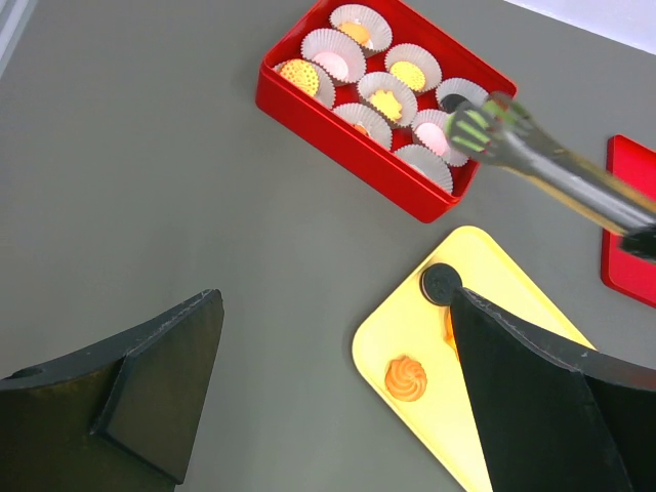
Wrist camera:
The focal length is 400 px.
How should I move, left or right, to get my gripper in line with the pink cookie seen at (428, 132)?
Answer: right
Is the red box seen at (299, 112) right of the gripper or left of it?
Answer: left
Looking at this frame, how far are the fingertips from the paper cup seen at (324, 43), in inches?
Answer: 16.4 in
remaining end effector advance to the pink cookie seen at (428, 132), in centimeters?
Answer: 33.4 cm
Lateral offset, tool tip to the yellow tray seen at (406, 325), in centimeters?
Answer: right by 7.2 cm
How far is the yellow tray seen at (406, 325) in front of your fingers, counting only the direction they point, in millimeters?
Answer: 120 mm
